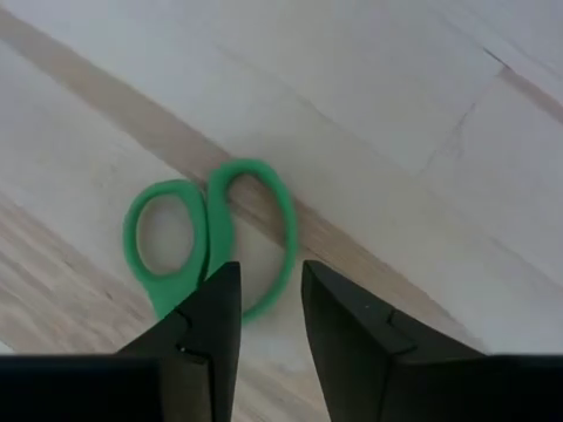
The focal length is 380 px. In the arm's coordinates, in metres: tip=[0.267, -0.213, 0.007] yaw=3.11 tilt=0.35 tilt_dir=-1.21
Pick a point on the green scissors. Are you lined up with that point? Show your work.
Green scissors: pixel (170, 287)
Where the gripper would land: (279, 271)
Error right in the picture ~ -0.036 m
Error up in the picture ~ -0.005 m
Picture right, in the arm's axes = (cos(yaw), sin(yaw)) = (cos(3.11), sin(3.11)) = (-1.000, 0.032)
Picture up, in the arm's axes = (-sin(yaw), cos(yaw)) = (-0.032, -1.000)
Move = error right * picture right + error up * picture up = -0.036 * (-1.000, 0.032) + (-0.005) * (-0.032, -1.000) = (0.036, 0.004) m
Goal = tip + move = (0.267, -0.213) + (0.036, 0.004) = (0.303, -0.209) m
Distance to move = sqrt(0.036**2 + 0.004**2) = 0.036 m
Lined up (within 0.02 m)? 0.036 >= 0.02, so no
